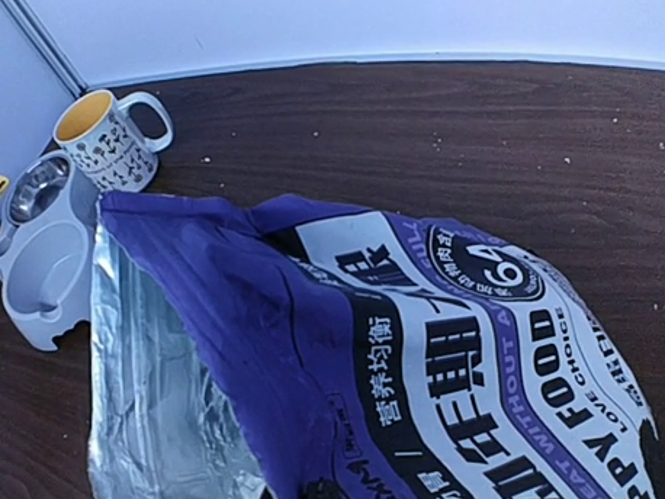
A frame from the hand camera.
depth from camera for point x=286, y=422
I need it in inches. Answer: Around 4.1 inches.
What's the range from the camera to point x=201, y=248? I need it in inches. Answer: Around 5.5 inches.
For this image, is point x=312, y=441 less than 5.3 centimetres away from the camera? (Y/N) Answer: N.
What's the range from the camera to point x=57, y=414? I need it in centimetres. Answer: Around 43.9 centimetres.
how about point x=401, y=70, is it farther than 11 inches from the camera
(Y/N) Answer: Y.
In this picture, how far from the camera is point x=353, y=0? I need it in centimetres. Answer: Around 56.8 centimetres.
